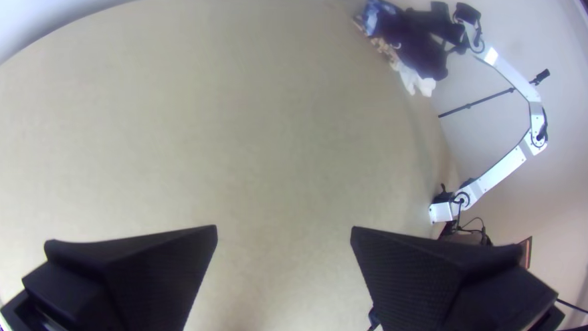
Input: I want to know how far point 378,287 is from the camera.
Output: Maybe 8.2 cm.
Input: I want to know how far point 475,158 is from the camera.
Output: Maybe 111.3 cm.
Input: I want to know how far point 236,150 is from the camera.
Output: Maybe 31.3 cm.
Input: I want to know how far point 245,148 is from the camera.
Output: Maybe 32.0 cm.
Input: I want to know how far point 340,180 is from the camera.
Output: Maybe 39.6 cm.
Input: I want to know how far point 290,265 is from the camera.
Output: Maybe 31.5 cm.
